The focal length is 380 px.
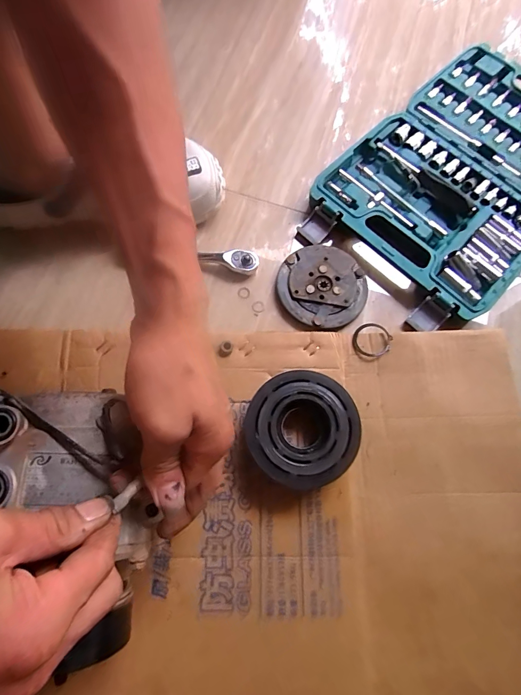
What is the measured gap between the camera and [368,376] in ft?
1.289

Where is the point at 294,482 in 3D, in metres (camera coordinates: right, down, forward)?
(0.029, 0.115, 0.325)

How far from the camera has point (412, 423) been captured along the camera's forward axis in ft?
1.217

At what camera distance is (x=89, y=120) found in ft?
0.689

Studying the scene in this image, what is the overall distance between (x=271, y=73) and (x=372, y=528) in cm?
59.0

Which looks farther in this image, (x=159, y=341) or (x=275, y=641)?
(x=275, y=641)

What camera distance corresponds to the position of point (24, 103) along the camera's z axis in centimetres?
29.1

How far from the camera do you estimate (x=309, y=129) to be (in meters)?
0.511

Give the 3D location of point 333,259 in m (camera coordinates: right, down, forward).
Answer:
(0.083, -0.099, 0.434)

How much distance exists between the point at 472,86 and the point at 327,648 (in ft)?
2.193

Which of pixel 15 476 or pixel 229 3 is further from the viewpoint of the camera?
pixel 229 3

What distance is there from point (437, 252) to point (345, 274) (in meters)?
0.105

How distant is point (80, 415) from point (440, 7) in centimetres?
77.5

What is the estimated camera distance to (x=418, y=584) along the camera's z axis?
32.9 centimetres

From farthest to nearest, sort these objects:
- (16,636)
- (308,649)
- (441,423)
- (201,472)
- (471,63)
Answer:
(471,63) → (441,423) → (308,649) → (201,472) → (16,636)

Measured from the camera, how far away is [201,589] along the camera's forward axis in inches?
12.92

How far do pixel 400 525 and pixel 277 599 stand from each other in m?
0.126

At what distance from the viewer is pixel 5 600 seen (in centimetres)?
15.6

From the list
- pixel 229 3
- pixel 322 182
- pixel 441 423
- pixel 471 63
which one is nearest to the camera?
pixel 441 423

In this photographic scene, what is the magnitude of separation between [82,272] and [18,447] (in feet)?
0.785

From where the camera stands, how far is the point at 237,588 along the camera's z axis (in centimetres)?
32.9

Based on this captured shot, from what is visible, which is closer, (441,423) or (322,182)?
(441,423)

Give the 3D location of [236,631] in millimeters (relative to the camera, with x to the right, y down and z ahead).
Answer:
(-20, 236, 318)
